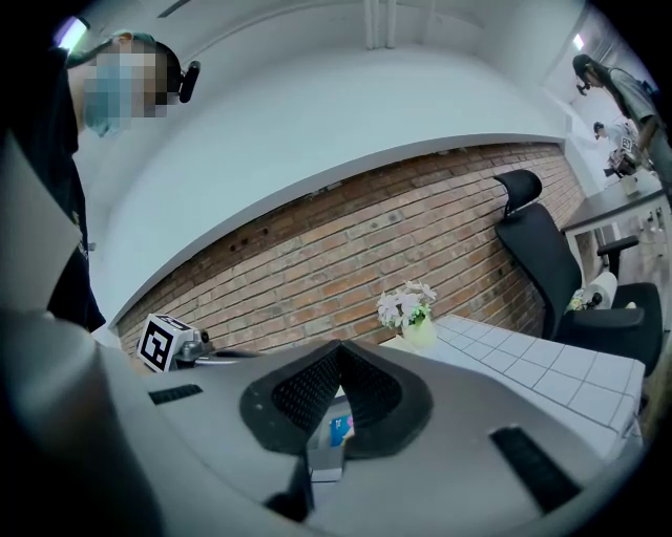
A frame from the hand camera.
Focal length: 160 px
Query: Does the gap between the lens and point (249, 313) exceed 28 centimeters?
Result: yes
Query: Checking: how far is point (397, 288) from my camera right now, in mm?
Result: 595
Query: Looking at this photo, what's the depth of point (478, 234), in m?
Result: 0.579
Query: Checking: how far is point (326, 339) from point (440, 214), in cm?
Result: 72.0
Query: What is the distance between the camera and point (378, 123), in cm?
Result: 54.2
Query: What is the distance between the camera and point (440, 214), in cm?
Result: 61.1
